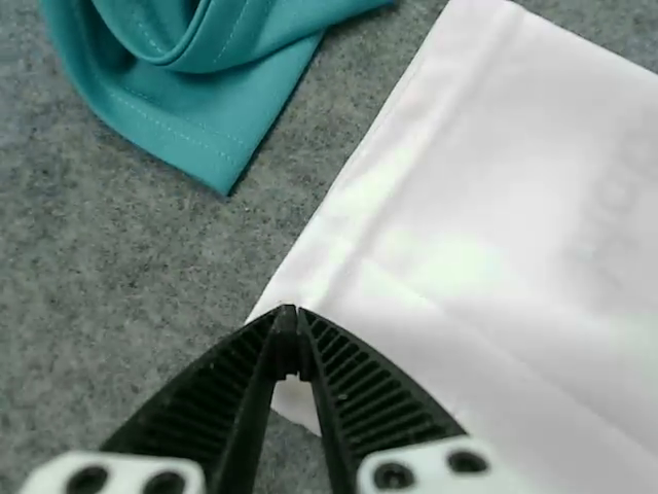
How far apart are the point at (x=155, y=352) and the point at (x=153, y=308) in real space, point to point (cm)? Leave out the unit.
1.4
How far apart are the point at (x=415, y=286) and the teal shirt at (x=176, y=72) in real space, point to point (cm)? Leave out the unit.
11.0
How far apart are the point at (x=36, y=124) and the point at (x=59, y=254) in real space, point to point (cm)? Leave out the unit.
4.9
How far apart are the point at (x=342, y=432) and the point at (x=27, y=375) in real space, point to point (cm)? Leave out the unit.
11.7
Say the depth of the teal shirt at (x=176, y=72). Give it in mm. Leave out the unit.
164
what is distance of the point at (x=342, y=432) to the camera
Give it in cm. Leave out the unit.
8.4
